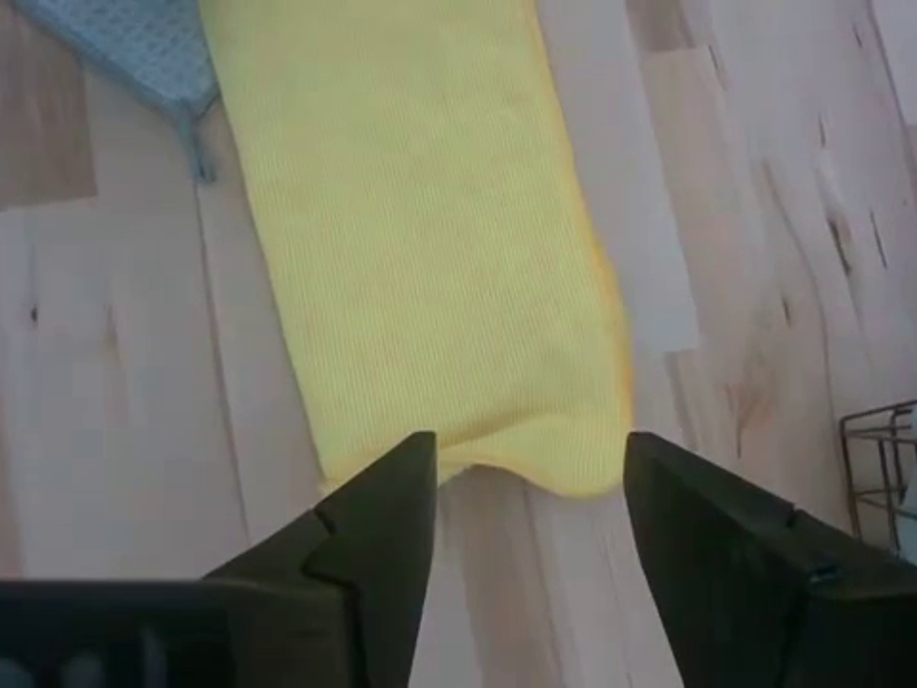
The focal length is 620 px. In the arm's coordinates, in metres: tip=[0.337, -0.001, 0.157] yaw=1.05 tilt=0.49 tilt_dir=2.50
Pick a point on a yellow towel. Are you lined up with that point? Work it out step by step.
Yellow towel: pixel (442, 278)
Spot straight below the gripper: (472, 435)
Error right in the picture: about -0.014 m
Error up in the picture: about 0.069 m
Picture right, in the arm's axes = (cos(yaw), sin(yaw)) = (cos(1.05), sin(1.05)) = (0.498, 0.867)
Picture up, in the arm's axes = (-sin(yaw), cos(yaw)) = (-0.867, 0.498)
Move = error right * picture right + error up * picture up = -0.014 * (0.498, 0.867) + 0.069 * (-0.867, 0.498) = (-0.067, 0.022) m
Target = tip + move = (0.337, -0.001) + (-0.067, 0.022) = (0.270, 0.021) m
Distance to move = sqrt((-0.067)^2 + 0.022^2) = 0.071 m
Lined up (within 0.02 m)? 0.071 >= 0.02, so no
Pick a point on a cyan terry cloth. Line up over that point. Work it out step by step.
Cyan terry cloth: pixel (136, 37)
Spot straight below the gripper: (472, 435)
Error right in the picture: about -0.158 m
Error up in the picture: about 0.183 m
Picture right, in the arm's axes = (cos(yaw), sin(yaw)) = (cos(1.05), sin(1.05)) = (0.498, 0.867)
Picture up, in the arm's axes = (-sin(yaw), cos(yaw)) = (-0.867, 0.498)
Move = error right * picture right + error up * picture up = -0.158 * (0.498, 0.867) + 0.183 * (-0.867, 0.498) = (-0.237, -0.046) m
Target = tip + move = (0.337, -0.001) + (-0.237, -0.046) = (0.100, -0.047) m
Distance to move = sqrt((-0.237)^2 + (-0.046)^2) = 0.241 m
Already lined up (within 0.02 m)? 0.241 >= 0.02, so no
